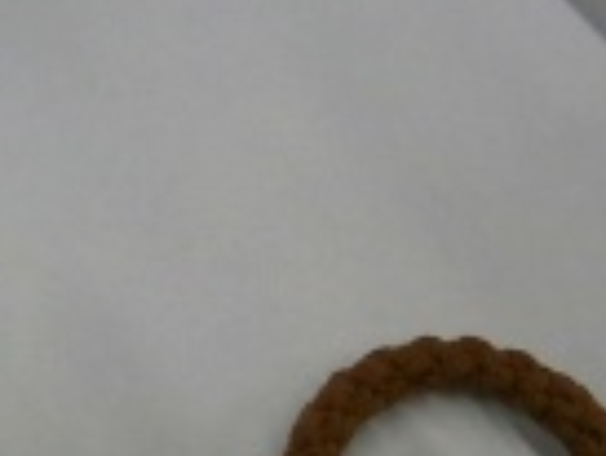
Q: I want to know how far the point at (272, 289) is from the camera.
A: 149 mm
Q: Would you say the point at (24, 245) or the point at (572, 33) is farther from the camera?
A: the point at (572, 33)
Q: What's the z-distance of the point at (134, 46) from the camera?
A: 173 mm
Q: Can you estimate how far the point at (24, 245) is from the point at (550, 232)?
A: 83 mm
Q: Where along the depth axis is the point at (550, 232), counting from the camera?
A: 159 mm
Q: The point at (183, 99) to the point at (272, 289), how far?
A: 40 mm
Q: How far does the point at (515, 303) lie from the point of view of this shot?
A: 152 mm
